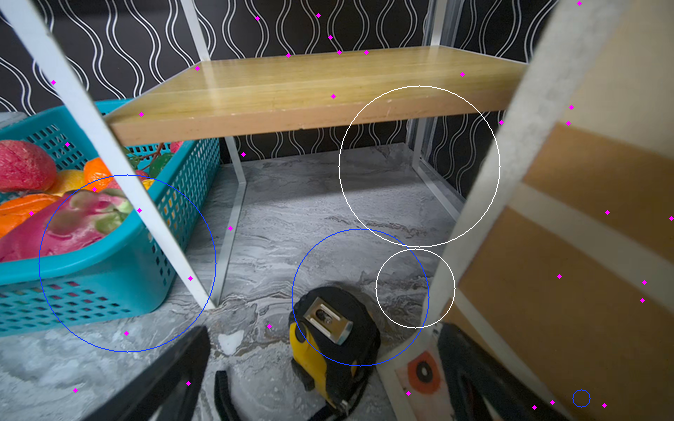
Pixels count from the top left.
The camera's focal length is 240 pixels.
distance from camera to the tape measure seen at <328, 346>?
It's 0.16 metres away.

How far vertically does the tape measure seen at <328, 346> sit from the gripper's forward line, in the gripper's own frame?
Shift 0.07 metres down to line up.

